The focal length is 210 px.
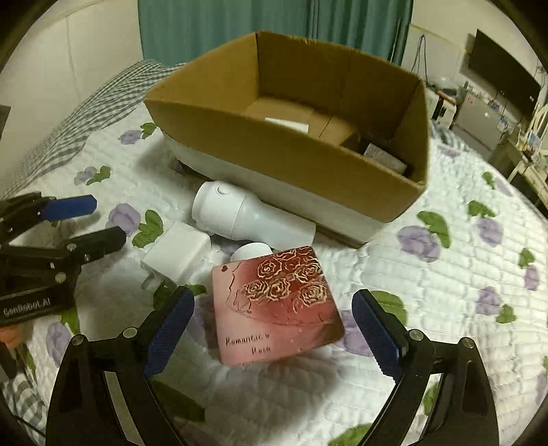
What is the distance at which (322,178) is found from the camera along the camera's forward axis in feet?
0.395

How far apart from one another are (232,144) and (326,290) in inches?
4.36

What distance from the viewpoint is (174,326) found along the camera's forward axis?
0.081m

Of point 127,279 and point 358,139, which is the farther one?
point 358,139

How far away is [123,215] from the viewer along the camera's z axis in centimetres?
18.5

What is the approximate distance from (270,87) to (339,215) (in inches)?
9.36

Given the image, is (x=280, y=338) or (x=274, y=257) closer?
(x=280, y=338)

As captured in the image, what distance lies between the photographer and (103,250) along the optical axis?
0.352 feet

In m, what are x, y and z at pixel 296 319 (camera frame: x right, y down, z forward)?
(0.012, 0.049, 0.110)

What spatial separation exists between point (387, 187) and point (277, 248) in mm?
97

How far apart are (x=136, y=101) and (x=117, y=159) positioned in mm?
201

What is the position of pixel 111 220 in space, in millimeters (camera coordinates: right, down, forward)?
(-173, -11, 177)

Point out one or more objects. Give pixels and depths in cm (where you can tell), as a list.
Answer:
- white charger block (177, 252): 15.7 cm
- black remote (380, 144): 12.7 cm
- red rose-patterned tin (277, 302): 11.7 cm
- cardboard box (274, 151): 12.0 cm
- small fridge (480, 120)

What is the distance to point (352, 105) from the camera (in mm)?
230

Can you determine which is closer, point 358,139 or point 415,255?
point 415,255

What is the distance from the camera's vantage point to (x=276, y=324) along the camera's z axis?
4.25 inches

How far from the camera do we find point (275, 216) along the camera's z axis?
0.160 metres

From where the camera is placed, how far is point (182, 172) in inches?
8.81
